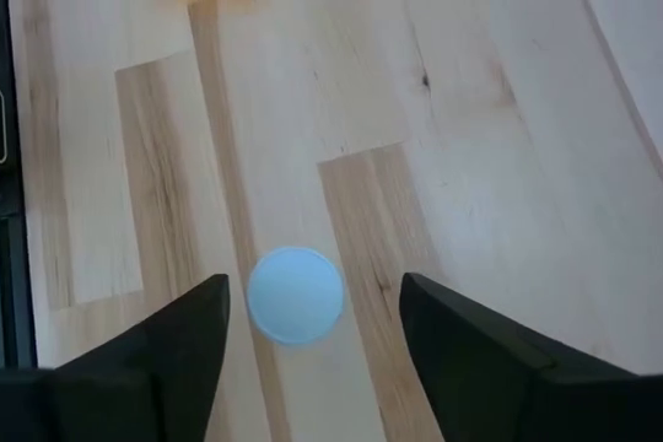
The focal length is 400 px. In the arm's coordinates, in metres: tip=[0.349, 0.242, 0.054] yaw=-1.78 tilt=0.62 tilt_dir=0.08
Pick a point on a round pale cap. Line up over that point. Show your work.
Round pale cap: at (296, 295)
Going straight down, the gripper lands at: (320, 288)
Offset right in the image ≈ -0.007 m
Offset up in the image ≈ -0.002 m
Image right, in the arm's axes = (cos(yaw), sin(yaw)) = (cos(-1.78), sin(-1.78)) = (-0.208, -0.978)
Image up, in the arm's axes = (-sin(yaw), cos(yaw)) = (0.978, -0.208)
Move = offset right × image right + offset up × image up = -0.007 × (-0.208, -0.978) + (-0.002) × (0.978, -0.208) = (0.000, 0.007) m
New position = tip + move = (0.349, 0.242) + (0.000, 0.007) = (0.349, 0.249) m
Length of the move = √(0.000² + 0.007²) = 0.007 m
Lined up before moving (within 0.02 m)? 0.007 < 0.02, so yes
